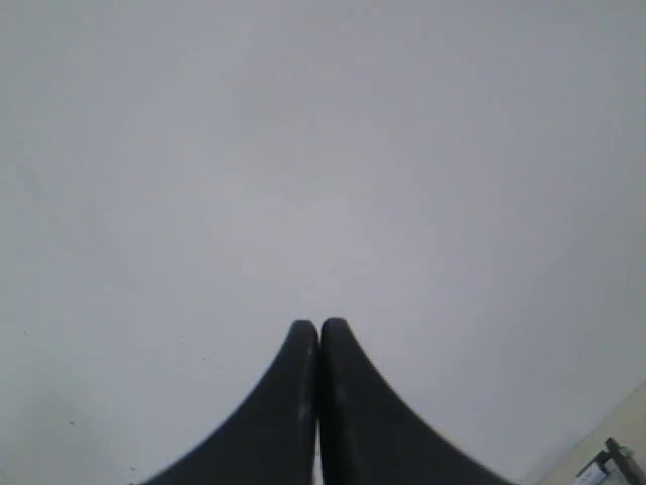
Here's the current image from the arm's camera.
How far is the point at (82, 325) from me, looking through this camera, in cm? 64.4 centimeters
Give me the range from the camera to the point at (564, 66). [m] 0.567 meters
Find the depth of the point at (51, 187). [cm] 61.8 centimeters
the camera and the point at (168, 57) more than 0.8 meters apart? no
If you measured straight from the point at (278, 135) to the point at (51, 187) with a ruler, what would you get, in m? 0.287 meters
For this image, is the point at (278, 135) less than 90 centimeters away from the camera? yes
